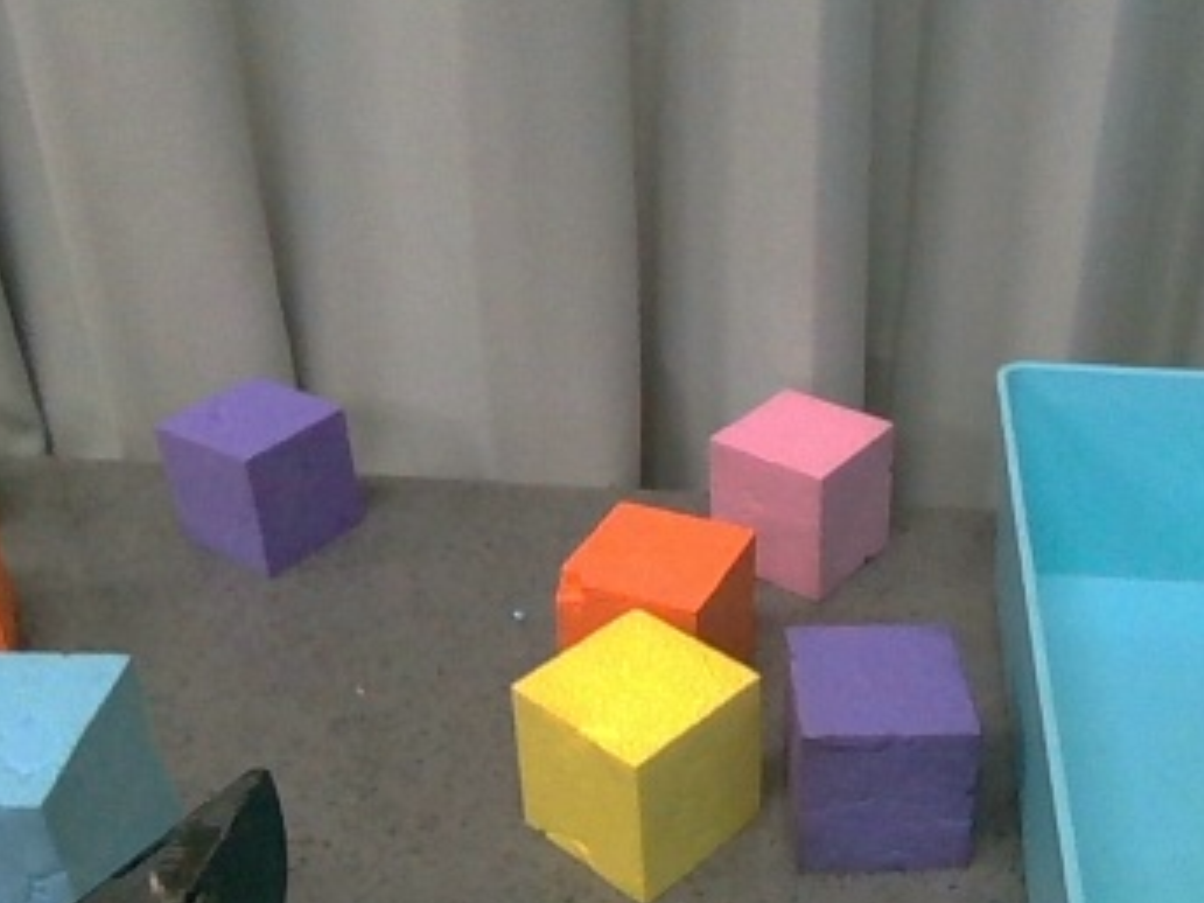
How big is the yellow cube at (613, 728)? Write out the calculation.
Actual span ≈ 9.0 cm
Edge pixels: (536, 673), (747, 824)
Span in the image = √((747 − 536)² + (824 − 673)²) = 259 px
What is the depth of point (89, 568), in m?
0.634
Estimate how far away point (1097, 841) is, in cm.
47.8
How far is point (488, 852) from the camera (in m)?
0.477
